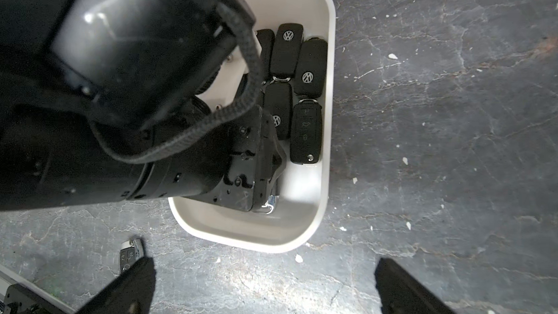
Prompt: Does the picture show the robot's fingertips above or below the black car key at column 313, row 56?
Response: below

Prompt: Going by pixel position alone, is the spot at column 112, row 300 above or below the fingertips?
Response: below

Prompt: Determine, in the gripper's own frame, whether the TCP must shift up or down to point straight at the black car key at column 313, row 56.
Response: up

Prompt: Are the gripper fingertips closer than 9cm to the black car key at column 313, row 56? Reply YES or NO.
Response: NO

